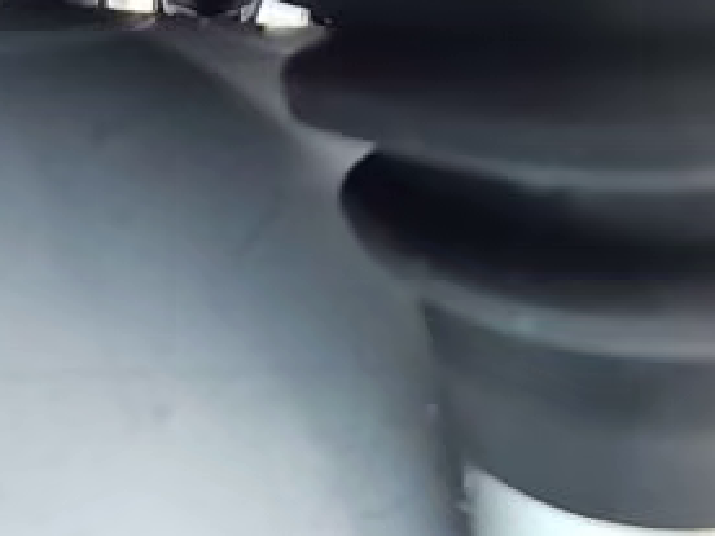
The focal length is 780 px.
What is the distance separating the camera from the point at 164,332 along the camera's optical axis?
0.236 feet

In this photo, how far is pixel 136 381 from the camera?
70 mm

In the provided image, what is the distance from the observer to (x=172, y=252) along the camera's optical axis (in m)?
0.07

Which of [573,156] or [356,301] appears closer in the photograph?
[573,156]

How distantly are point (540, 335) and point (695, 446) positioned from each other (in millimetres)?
14

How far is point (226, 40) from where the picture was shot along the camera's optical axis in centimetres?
8.4

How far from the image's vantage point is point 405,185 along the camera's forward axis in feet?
0.22

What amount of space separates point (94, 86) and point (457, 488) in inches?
2.17

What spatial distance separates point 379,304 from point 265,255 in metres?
0.01

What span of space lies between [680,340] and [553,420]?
12 millimetres

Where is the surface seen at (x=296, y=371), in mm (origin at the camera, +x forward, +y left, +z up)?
(77, 6, -10)

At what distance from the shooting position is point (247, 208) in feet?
0.26

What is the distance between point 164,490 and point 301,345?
0.75 inches

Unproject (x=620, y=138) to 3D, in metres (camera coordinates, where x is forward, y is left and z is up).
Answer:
(0.056, -0.017, 0.009)

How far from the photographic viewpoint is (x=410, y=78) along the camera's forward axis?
6.2 centimetres

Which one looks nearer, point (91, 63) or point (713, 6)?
point (713, 6)

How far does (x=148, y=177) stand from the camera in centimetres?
7.6

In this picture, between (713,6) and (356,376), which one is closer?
(713,6)

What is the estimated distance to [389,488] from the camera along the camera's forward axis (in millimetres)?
80

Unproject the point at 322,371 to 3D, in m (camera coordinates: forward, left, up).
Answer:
(0.078, 0.003, -0.010)

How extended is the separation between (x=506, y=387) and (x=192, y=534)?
0.101 feet
